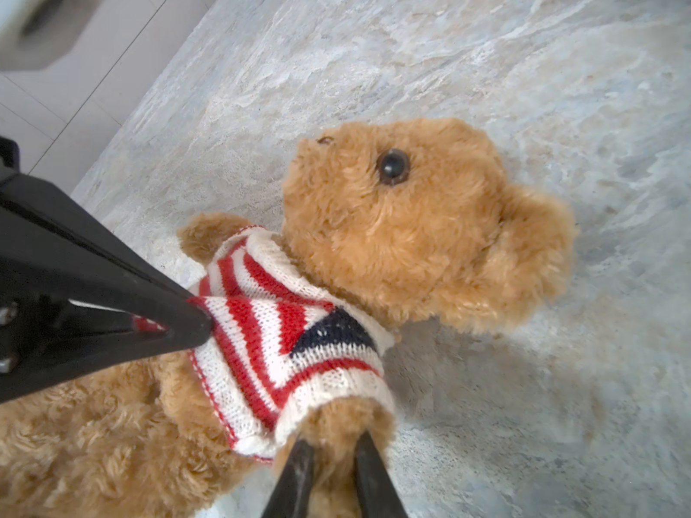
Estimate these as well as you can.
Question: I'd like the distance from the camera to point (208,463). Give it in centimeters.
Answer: About 12.4cm.

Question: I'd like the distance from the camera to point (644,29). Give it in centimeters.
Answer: About 22.3cm.

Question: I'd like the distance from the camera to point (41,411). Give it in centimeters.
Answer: About 12.2cm.

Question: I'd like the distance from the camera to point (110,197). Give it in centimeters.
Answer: About 42.4cm.

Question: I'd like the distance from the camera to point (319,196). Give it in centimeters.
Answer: About 13.8cm.

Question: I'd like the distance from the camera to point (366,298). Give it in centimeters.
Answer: About 13.7cm.

